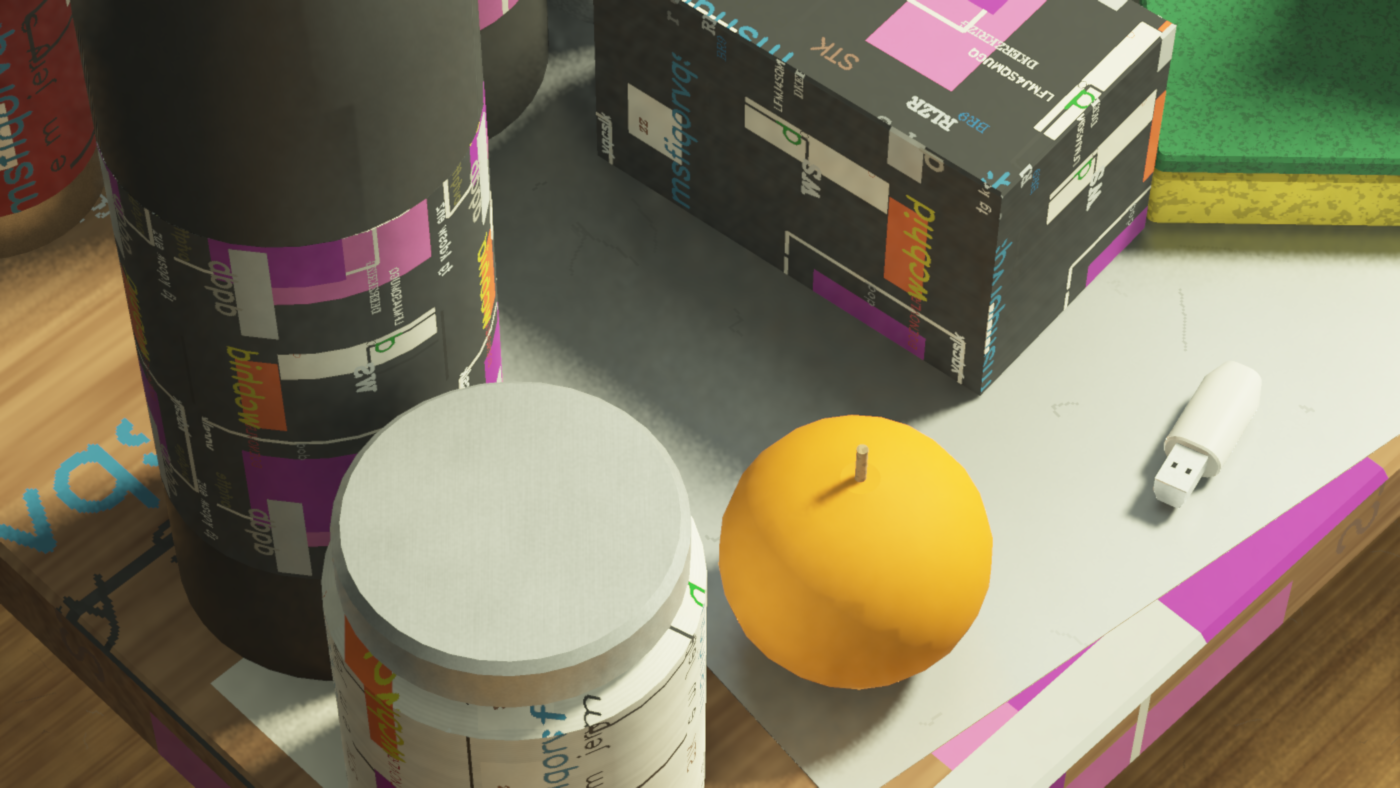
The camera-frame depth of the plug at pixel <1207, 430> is 83.1 centimetres.
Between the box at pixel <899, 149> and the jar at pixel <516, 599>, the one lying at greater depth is the box.
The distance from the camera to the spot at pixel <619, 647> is 68.9 centimetres.
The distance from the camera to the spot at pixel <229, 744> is 79.2 centimetres.
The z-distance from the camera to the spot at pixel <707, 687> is 80.2 centimetres.
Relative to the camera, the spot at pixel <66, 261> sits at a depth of 87.5 centimetres.
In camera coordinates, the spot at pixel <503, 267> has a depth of 87.4 centimetres.
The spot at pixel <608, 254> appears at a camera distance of 87.6 centimetres.
